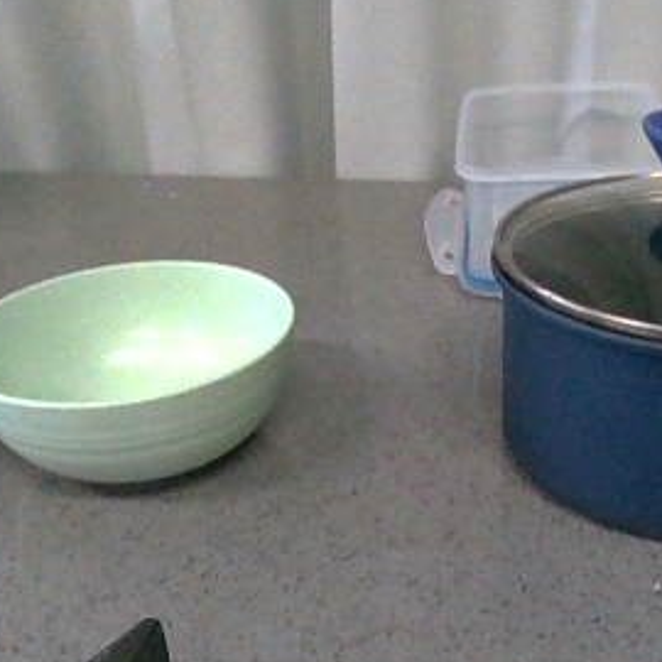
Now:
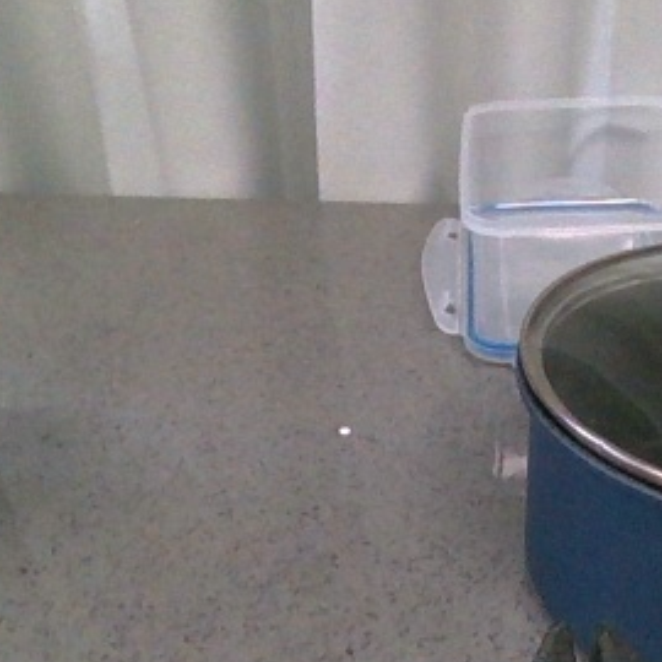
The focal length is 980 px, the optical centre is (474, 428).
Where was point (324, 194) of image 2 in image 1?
[340, 173]
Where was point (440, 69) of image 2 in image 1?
[444, 61]
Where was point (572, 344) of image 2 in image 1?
[541, 246]
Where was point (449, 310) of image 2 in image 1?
[447, 255]
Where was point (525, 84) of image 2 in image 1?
[520, 74]
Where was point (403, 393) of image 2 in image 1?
[405, 320]
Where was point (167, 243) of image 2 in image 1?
[201, 212]
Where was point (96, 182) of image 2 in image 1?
[138, 164]
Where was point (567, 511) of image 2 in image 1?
[530, 365]
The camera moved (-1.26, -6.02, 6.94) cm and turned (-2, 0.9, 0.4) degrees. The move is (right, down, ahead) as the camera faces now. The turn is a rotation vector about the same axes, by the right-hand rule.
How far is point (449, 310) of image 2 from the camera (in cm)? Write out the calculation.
Same point in image 1: (447, 255)
Lens distortion: small
With the camera's turn undone = (447, 255) rotated by (2, -0.9, -0.4) degrees = (430, 220)
Parallax in y = 220 − 310 = -90 px
Pixels from centre = 220 − 428 = -208 px
Depth = (focal length × move down − pixels from centre × move ahead) / parallax = (980 × (-6.02) − (-208) × 6.94) / (-90) = (-5899.6 − (-1443.52)) / (-90) = -4456.08 / (-90) = 49.5 cm
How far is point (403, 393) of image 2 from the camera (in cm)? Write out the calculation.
Same point in image 1: (405, 320)
Lens distortion: small
With the camera's turn undone = (405, 320) rotated by (2, -0.9, -0.4) degrees = (388, 286)
Parallax in y = 286 − 393 = -107 px
Pixels from centre = 286 − 428 = -142 px
Depth = (focal length × move down − pixels from centre × move ahead) / parallax = (980 × (-6.02) − (-142) × 6.94) / (-107) = (-5899.6 − (-985.48)) / (-107) = -4914.12 / (-107) = 45.9 cm
